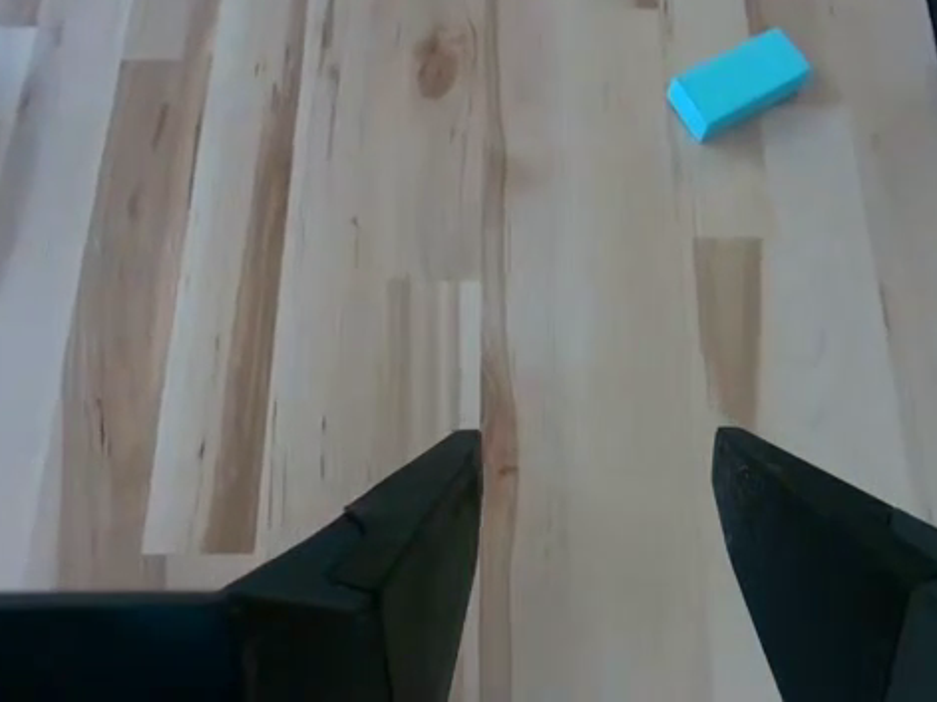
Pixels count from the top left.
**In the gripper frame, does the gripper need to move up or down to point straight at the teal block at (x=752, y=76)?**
Up

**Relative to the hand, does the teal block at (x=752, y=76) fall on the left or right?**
Right

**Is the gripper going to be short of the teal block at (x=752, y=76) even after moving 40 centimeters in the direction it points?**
No

